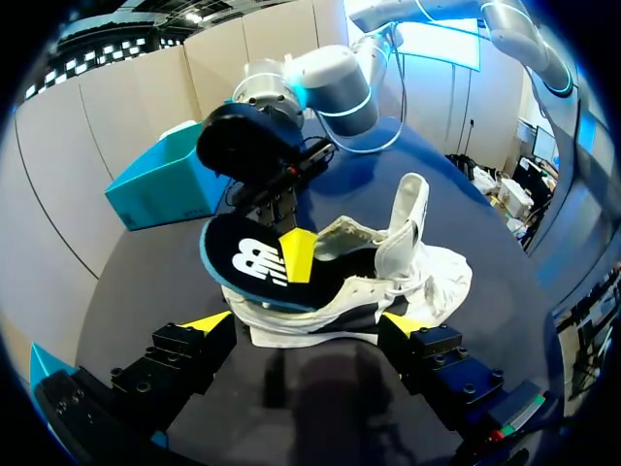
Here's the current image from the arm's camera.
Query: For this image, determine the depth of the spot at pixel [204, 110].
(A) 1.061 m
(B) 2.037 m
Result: (B) 2.037 m
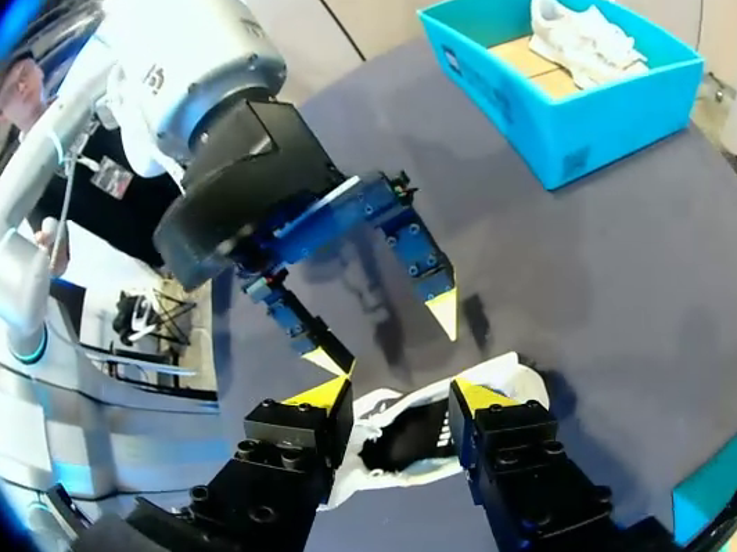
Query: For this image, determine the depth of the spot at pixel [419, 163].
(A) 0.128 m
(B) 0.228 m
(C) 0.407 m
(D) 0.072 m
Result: (C) 0.407 m
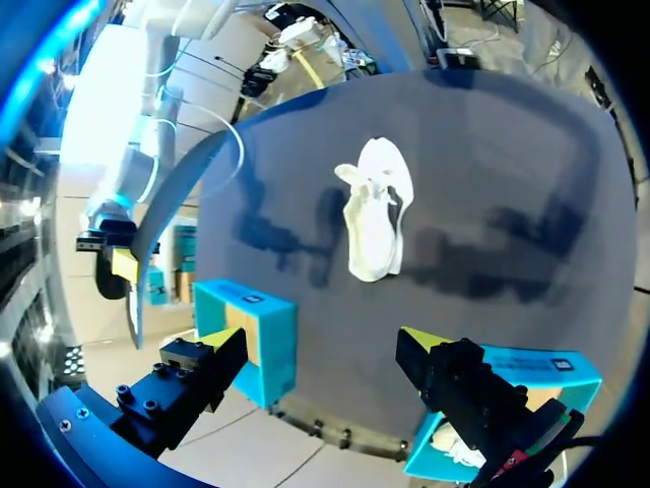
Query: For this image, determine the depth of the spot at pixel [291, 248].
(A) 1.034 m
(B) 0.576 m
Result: (B) 0.576 m
